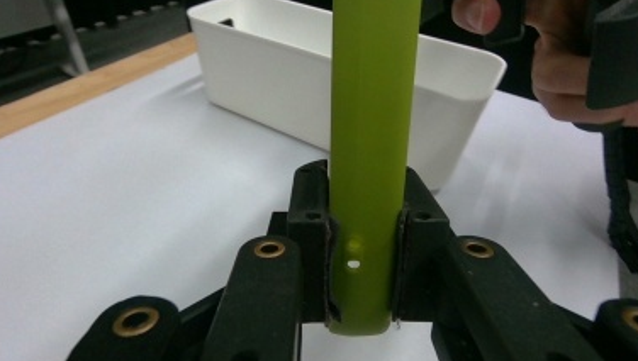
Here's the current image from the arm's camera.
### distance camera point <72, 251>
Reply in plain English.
Its depth is about 249 mm.

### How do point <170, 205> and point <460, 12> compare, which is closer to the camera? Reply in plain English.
Looks like point <460, 12>.

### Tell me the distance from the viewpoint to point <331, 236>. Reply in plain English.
Estimated at 83 mm.

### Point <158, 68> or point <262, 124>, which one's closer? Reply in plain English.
Point <262, 124> is the nearer one.

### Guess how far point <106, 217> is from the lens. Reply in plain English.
273 mm, roughly.

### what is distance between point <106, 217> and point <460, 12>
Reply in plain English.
Roughly 268 mm.

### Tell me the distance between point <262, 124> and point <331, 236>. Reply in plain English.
Just about 307 mm.

